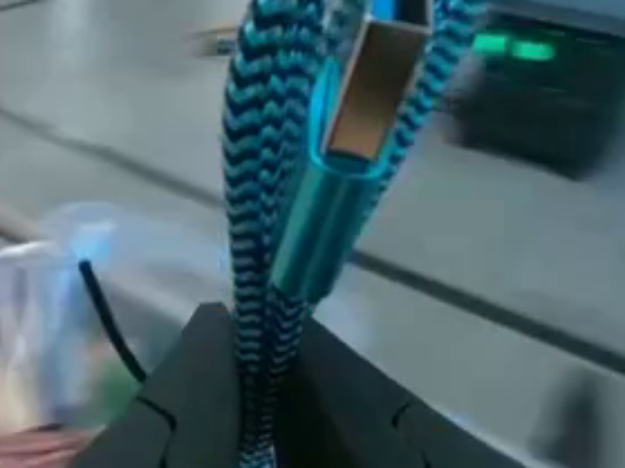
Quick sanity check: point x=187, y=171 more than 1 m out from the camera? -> yes
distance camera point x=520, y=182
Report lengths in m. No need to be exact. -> 2.50
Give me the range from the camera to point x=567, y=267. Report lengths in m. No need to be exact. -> 2.09
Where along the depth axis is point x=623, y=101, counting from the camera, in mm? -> 2458
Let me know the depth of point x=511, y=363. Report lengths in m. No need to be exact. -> 1.71
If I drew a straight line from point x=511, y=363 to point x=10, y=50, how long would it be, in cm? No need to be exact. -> 238
